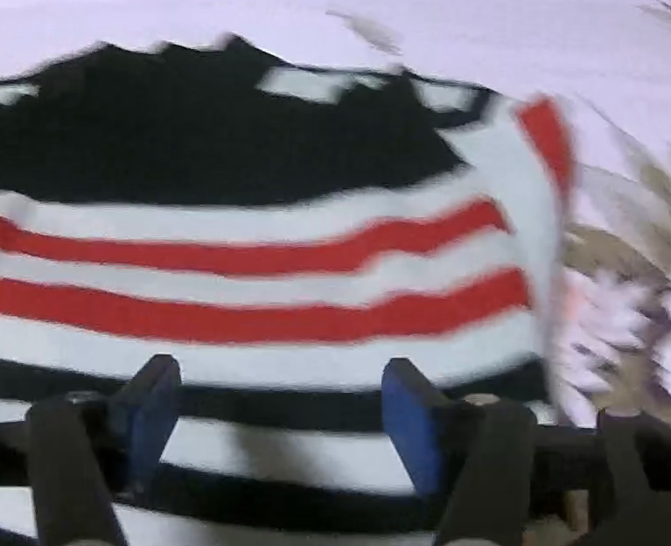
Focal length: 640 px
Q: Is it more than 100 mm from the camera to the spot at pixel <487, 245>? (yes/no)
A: yes
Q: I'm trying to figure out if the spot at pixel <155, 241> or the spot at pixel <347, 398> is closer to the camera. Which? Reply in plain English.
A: Pretty sure it's the spot at pixel <347, 398>.
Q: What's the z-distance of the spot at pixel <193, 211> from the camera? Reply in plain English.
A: I'd estimate 273 mm.
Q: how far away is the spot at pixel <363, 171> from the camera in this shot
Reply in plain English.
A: 283 mm, roughly.
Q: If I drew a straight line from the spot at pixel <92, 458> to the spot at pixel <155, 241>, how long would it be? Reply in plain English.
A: It comes to 193 mm.
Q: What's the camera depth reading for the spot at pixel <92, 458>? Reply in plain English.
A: The spot at pixel <92, 458> sits about 77 mm away.
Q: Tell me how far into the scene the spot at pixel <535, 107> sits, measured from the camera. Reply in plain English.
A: 302 mm.
